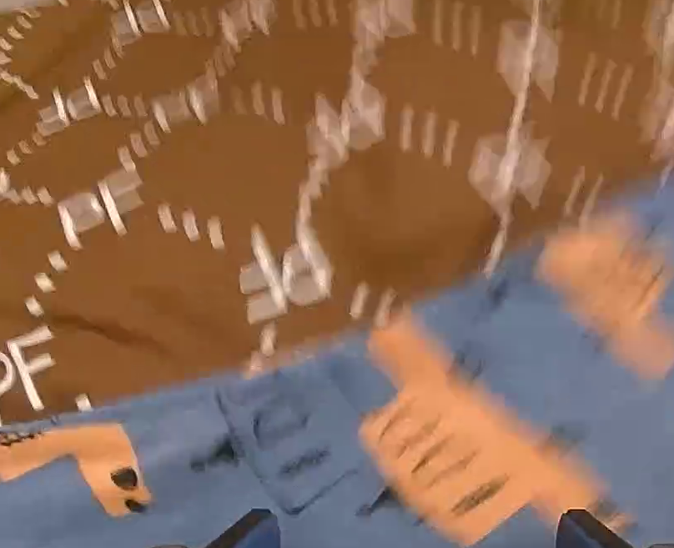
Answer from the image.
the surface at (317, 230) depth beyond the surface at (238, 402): 4.4 centimetres
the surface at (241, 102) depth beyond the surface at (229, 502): 9.8 centimetres
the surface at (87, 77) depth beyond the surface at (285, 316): 9.3 centimetres
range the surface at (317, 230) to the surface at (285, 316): 3.5 centimetres
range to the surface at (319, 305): 21.2 centimetres
